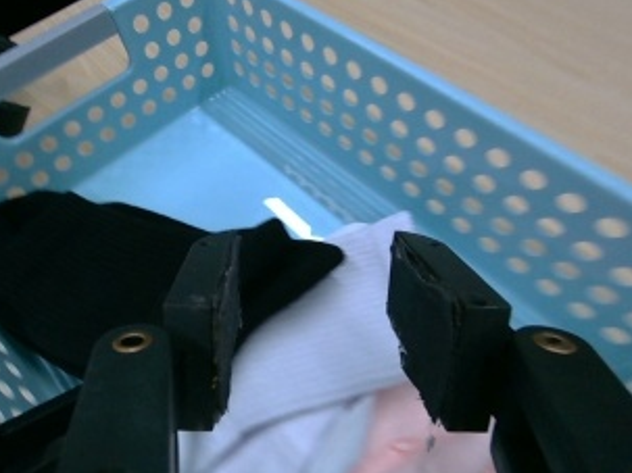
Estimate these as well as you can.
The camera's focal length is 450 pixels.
Tell me how far into the scene the spot @ <397, 449> sits, measured from the camera. Measure in inches. Return JSON.

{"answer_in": 7.1}

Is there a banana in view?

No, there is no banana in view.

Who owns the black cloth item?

I can't tell who owns it from the photo.

What depth would a depth sensor at the camera report for the point at <430, 465> (inches)? Return JSON.

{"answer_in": 6.7}

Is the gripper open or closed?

It's open.

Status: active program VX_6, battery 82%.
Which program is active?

VX_6

